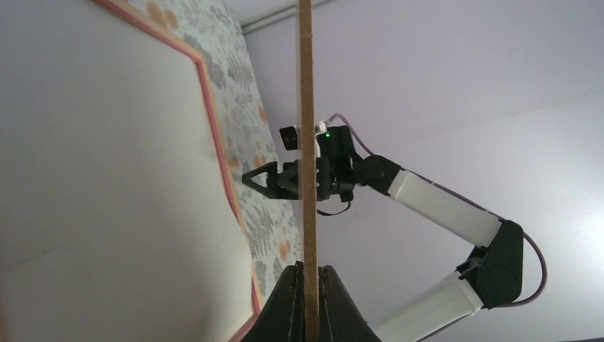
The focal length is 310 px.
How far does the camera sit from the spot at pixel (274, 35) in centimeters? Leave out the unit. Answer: 84.1
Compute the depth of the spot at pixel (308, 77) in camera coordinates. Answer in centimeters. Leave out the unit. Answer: 7.4
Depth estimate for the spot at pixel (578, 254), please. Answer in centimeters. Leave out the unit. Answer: 73.2
